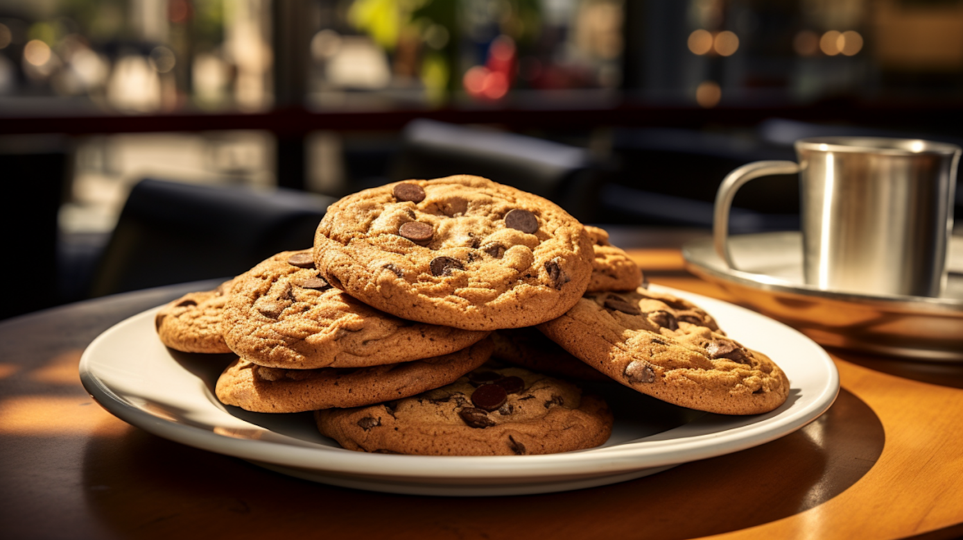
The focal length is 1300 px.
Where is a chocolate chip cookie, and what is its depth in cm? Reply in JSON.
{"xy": [477, 419], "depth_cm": 44.1}
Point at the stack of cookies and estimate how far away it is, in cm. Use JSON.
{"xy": [451, 320], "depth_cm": 43.6}
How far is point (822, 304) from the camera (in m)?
0.565
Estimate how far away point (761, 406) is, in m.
0.450
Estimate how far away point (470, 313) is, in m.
0.437
